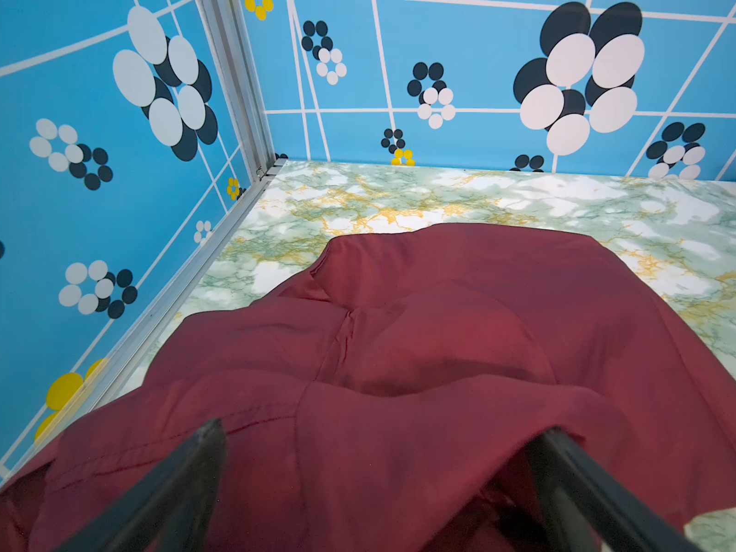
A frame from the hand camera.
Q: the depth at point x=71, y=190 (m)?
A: 0.259
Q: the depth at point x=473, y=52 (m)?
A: 0.390
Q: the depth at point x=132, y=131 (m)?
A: 0.303
